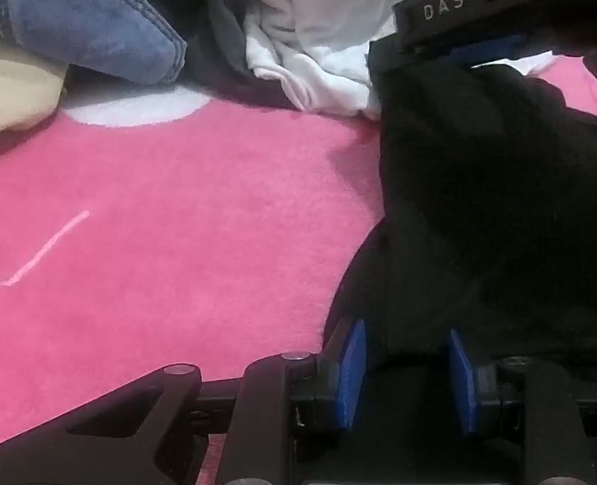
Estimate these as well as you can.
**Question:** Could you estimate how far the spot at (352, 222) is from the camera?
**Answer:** 207 mm

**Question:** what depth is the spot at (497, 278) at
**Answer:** 174 mm

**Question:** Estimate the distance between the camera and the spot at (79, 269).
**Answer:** 169 mm

